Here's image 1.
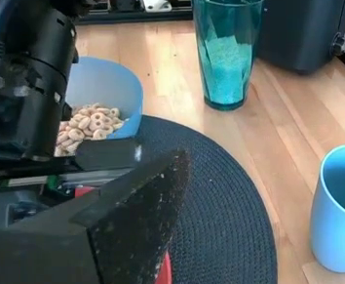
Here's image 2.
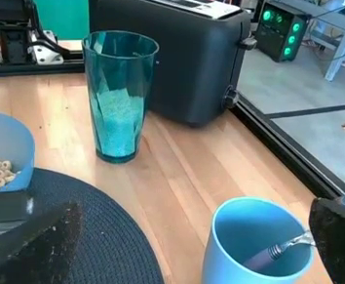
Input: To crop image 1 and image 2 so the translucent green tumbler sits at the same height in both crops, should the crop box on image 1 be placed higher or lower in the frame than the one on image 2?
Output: higher
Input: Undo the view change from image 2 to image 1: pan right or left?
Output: right
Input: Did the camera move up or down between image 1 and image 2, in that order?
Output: up
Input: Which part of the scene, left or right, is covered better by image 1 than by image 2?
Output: left
